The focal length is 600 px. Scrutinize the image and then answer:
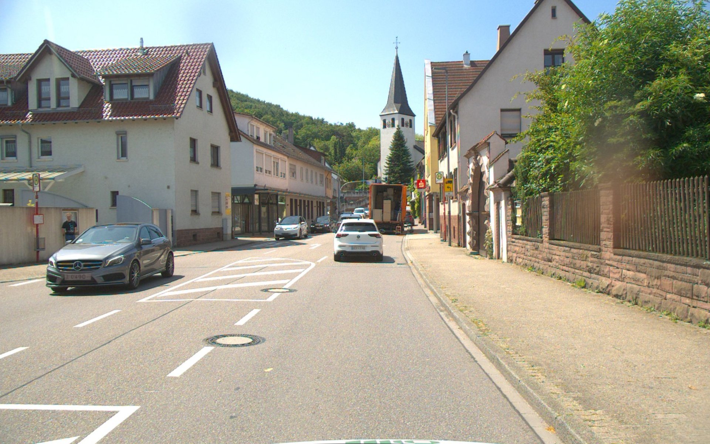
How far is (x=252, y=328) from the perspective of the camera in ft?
27.5

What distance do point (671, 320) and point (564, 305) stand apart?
1.94 metres

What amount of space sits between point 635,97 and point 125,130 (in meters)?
28.8

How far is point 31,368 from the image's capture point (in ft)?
19.8

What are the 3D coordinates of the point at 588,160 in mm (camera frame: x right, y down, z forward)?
(4419, -1064, 11576)

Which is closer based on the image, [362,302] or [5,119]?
[362,302]

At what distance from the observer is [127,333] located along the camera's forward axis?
7804 millimetres

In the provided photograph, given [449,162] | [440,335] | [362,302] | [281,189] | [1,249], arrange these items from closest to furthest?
[440,335]
[362,302]
[1,249]
[449,162]
[281,189]

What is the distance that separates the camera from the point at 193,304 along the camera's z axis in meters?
10.5

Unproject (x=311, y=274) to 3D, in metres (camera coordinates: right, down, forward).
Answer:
(-1.34, 1.44, 16.06)

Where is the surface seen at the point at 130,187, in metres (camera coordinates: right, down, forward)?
(-12.74, -1.66, 33.02)

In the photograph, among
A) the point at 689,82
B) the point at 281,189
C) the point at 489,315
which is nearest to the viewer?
the point at 489,315

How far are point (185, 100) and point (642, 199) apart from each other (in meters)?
28.1

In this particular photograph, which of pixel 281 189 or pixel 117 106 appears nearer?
pixel 117 106

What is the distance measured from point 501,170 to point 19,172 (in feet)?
88.1

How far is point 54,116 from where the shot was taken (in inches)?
1311

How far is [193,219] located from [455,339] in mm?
29547

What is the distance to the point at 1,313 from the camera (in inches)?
409

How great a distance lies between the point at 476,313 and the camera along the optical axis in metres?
8.98

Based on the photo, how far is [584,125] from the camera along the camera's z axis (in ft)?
37.8

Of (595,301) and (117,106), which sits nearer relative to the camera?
(595,301)

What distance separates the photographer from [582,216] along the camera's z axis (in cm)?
1201

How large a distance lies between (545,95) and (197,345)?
1174cm
